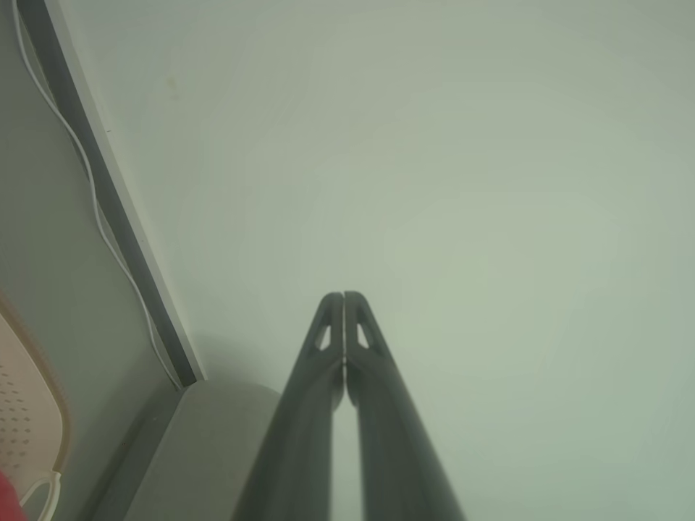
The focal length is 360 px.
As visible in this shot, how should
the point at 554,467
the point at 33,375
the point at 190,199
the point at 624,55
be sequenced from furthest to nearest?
the point at 554,467, the point at 190,199, the point at 624,55, the point at 33,375

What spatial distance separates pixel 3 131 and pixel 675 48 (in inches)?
39.15

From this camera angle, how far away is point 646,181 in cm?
60.0

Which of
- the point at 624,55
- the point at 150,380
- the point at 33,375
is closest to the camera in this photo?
the point at 33,375

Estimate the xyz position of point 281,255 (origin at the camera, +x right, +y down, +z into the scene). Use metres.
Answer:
(-0.132, -0.011, 0.723)

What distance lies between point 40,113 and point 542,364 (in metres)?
1.092

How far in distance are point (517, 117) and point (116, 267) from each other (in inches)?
31.47

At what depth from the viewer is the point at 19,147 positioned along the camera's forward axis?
1.707 feet

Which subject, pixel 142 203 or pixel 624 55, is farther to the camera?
pixel 142 203

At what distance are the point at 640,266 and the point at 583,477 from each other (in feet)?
2.365

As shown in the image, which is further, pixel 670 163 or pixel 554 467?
pixel 554 467

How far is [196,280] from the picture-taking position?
30.34 inches

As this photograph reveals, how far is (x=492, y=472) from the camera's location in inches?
40.18

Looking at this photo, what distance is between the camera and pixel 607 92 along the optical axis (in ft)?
1.777

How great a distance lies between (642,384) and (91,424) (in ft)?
3.901

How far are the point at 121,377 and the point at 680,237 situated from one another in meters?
1.127

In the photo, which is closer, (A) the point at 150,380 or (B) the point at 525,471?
(A) the point at 150,380

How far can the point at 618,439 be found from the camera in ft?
2.973

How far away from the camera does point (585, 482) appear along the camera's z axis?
0.999 m

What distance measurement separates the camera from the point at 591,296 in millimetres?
710

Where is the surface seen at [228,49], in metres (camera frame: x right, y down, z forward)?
(-0.183, -0.326, 0.550)

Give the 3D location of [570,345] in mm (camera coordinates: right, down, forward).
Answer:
(498, 190, 770)

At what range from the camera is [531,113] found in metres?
0.566
